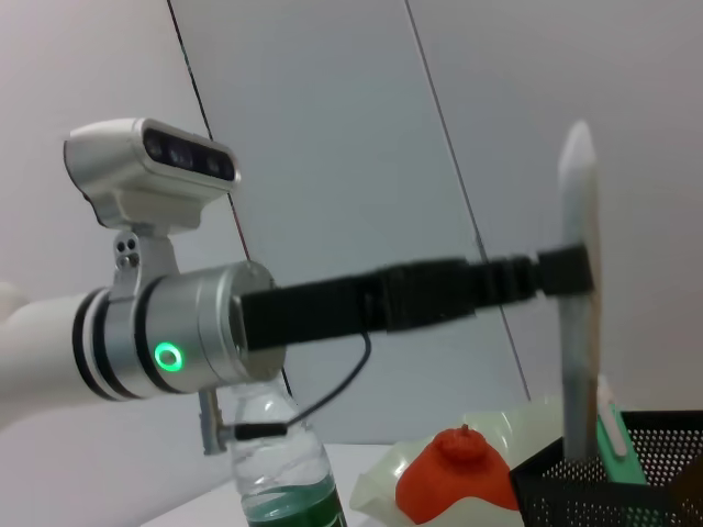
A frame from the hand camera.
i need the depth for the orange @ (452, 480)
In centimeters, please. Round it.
Close to 47 centimeters.

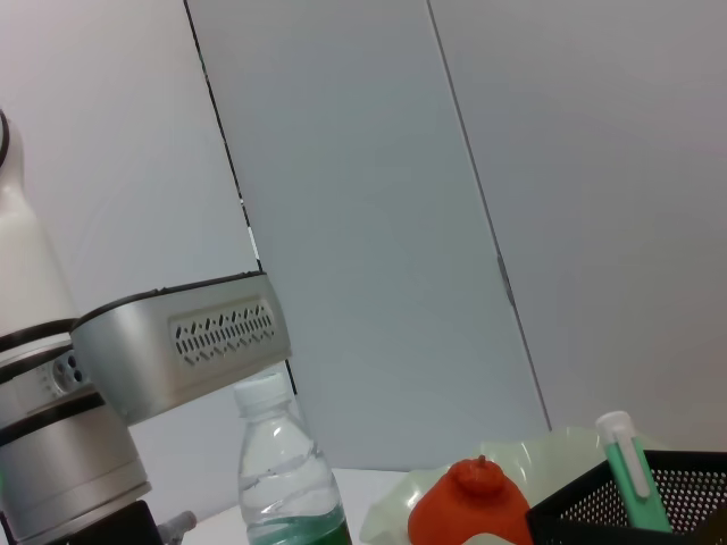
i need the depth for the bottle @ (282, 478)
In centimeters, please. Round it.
Close to 41 centimeters.

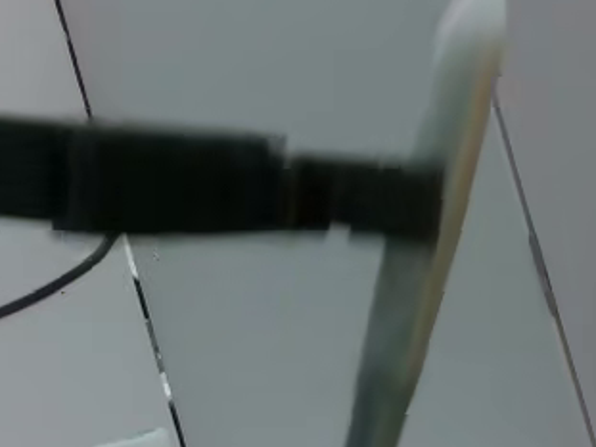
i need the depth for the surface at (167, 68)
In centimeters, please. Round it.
Close to 88 centimeters.

